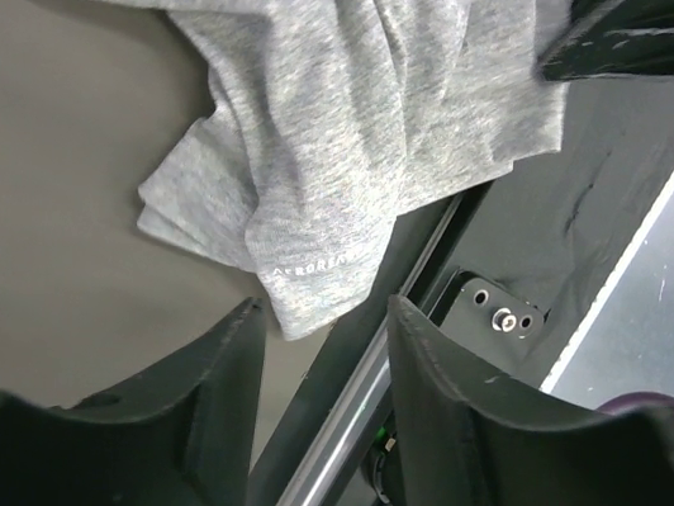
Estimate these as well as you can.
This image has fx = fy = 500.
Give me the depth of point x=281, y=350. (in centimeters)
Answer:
23.6
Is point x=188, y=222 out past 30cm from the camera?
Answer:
nope
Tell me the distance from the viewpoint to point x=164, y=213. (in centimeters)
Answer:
18.1
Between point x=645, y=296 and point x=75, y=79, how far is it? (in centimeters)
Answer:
34.8
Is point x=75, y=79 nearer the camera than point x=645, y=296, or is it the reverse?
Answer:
point x=75, y=79
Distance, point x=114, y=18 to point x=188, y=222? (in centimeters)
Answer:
7.5
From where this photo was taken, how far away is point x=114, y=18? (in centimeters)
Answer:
16.8
